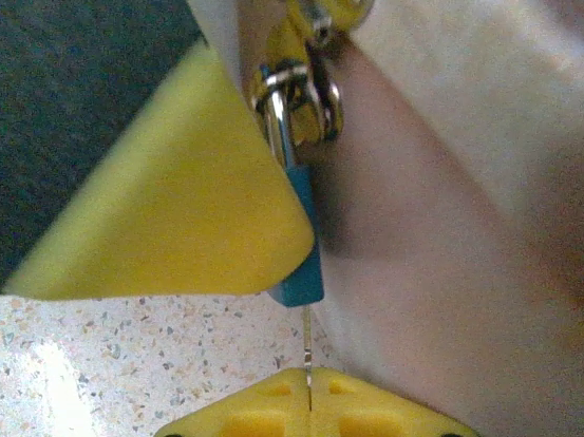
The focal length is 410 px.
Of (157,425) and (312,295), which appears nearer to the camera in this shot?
(312,295)

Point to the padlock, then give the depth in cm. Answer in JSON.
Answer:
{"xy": [304, 285], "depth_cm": 7.5}

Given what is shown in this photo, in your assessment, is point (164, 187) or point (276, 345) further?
point (276, 345)

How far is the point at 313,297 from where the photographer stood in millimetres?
76

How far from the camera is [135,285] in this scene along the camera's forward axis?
52mm

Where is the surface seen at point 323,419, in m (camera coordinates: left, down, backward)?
(-0.005, 0.033, -0.067)

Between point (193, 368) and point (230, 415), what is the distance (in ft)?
0.266

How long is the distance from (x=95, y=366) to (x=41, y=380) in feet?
0.063

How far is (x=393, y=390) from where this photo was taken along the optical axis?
85 mm

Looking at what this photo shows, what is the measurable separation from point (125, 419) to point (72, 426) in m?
0.018

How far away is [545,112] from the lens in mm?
37

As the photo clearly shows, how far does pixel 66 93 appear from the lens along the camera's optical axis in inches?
1.59

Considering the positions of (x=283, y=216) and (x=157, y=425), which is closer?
(x=283, y=216)

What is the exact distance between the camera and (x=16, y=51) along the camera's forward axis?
38 mm

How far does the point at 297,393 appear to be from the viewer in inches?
3.02

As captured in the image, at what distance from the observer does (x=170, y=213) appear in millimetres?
49

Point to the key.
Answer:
(308, 343)

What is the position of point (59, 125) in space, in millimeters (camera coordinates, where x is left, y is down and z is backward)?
(23, -9, -41)

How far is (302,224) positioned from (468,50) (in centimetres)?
3.5
